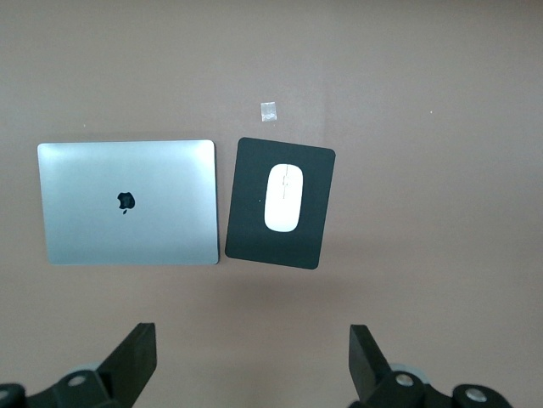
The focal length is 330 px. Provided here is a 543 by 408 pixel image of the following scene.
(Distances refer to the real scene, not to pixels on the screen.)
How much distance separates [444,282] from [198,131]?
1.607ft

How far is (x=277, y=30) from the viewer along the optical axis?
52.3 cm

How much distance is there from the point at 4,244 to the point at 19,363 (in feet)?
0.74

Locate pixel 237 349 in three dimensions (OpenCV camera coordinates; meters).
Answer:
(-0.067, 0.255, 0.589)

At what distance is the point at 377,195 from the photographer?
1.796ft

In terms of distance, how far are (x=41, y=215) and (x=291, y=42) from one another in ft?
1.71

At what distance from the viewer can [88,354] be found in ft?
1.97

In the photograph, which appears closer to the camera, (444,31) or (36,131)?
(444,31)

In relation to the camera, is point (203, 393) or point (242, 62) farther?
point (203, 393)

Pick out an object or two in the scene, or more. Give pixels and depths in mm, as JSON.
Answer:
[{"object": "closed silver laptop", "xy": [128, 202], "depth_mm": 555}]

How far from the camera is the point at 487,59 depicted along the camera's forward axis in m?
0.52

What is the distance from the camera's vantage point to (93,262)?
1.885 feet

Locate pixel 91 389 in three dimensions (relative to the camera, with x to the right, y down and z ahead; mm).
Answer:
(-56, 56, 100)

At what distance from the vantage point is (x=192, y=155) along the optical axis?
1.777 ft

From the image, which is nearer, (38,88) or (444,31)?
(444,31)

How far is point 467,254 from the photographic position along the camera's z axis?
553 millimetres

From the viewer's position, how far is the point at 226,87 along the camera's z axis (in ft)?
1.76

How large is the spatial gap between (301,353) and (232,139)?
0.39 m
